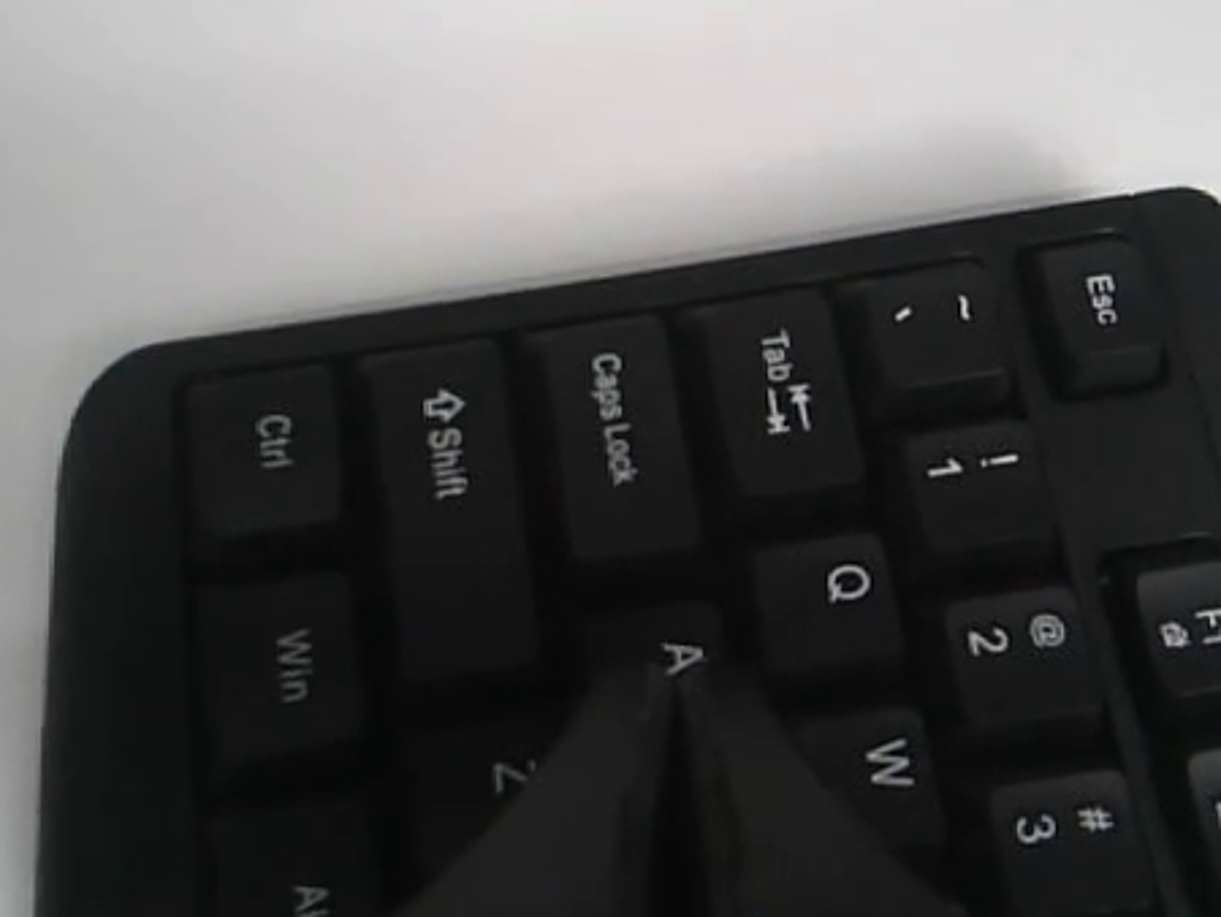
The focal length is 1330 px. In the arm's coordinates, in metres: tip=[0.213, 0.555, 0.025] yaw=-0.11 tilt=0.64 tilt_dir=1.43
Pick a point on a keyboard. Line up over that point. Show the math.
Keyboard: pixel (970, 476)
Spot straight below the gripper: (657, 834)
Offset right in the picture ≈ 0.032 m
Offset up in the picture ≈ 0.039 m
Picture right, in the arm's axes = (cos(yaw), sin(yaw)) = (cos(-0.11), sin(-0.11)) = (0.994, -0.110)
Picture up, in the arm's axes = (-sin(yaw), cos(yaw)) = (0.110, 0.994)
Move = offset right · picture right + offset up · picture up = 0.032 · (0.994, -0.110) + 0.039 · (0.110, 0.994) = (0.036, 0.035) m
Target = tip + move = (0.213, 0.555) + (0.036, 0.035) = (0.249, 0.590) m
Length of the move = √(0.036² + 0.035²) = 0.050 m
Lined up before the move (within 0.02 m)? 0.050 ≥ 0.02, so no
